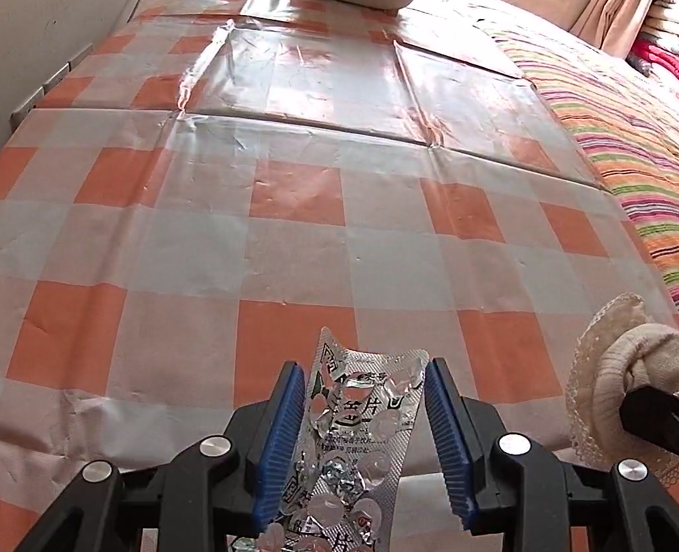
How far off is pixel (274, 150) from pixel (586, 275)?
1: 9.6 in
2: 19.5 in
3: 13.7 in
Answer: 1
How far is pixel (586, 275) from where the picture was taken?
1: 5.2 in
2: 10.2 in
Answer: 2
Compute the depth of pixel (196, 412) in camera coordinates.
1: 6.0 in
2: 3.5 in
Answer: 1
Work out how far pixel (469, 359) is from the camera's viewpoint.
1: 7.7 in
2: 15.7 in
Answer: 1
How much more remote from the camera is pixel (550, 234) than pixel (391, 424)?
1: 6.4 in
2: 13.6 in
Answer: 1
